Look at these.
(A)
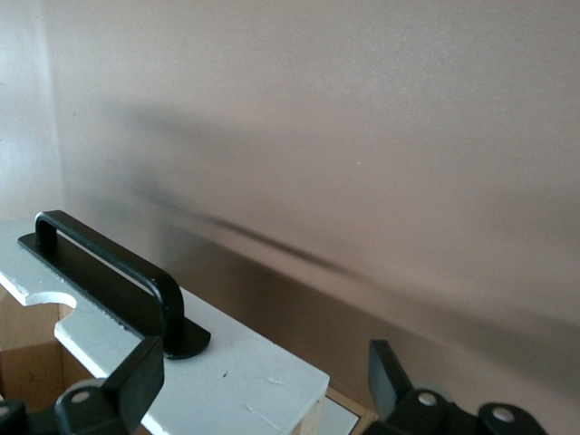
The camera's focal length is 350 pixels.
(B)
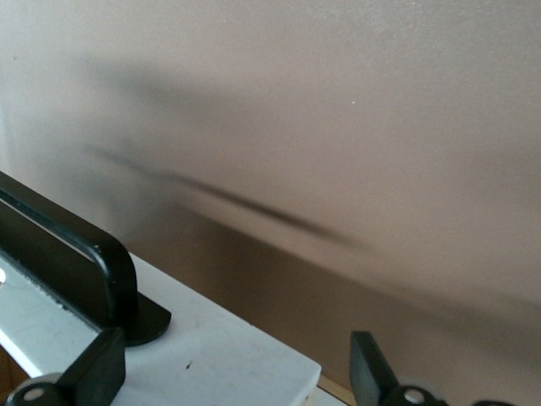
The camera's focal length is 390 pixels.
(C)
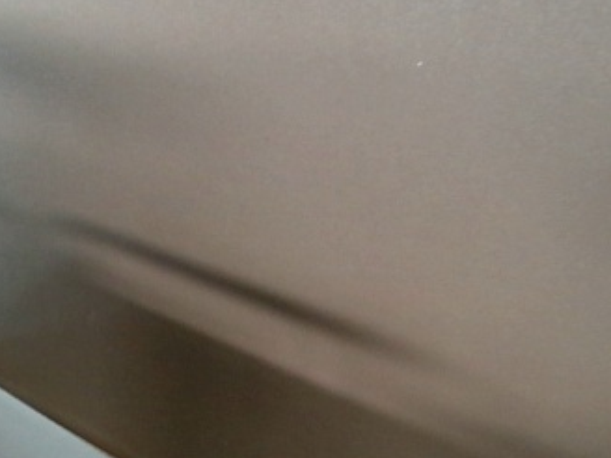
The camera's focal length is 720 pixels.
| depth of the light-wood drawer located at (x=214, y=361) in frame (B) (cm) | 15.7 |
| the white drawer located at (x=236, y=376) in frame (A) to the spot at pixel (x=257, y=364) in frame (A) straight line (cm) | 1.4 |
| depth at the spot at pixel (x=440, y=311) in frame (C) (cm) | 24.5 |
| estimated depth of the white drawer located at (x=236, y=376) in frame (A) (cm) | 17.9 |
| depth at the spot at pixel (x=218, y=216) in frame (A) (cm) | 37.0 |
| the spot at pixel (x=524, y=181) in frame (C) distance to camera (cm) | 22.3 |
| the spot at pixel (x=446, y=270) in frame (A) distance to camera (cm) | 24.9 |
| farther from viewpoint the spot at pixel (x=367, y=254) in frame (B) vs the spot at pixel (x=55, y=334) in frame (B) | spot at pixel (x=367, y=254) in frame (B) |
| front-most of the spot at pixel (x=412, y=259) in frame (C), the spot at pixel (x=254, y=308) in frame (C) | spot at pixel (x=412, y=259) in frame (C) |
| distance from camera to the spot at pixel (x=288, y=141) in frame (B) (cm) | 27.2 |
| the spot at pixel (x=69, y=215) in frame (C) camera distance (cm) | 32.7 |
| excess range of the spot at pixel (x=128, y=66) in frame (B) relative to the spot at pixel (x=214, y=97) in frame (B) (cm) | 4.7 |
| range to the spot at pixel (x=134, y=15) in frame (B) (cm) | 32.5 |
